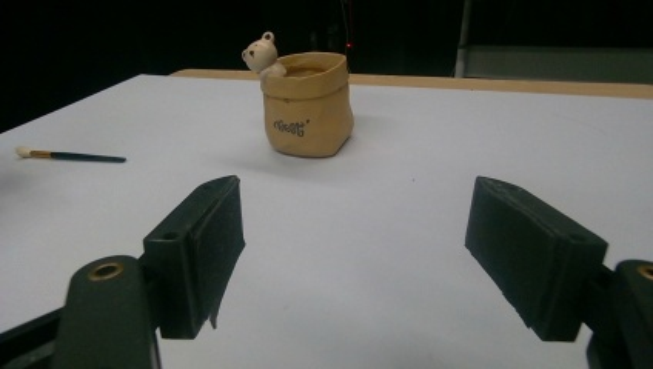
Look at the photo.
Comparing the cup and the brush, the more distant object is the brush.
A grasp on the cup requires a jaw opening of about 7.5 cm.
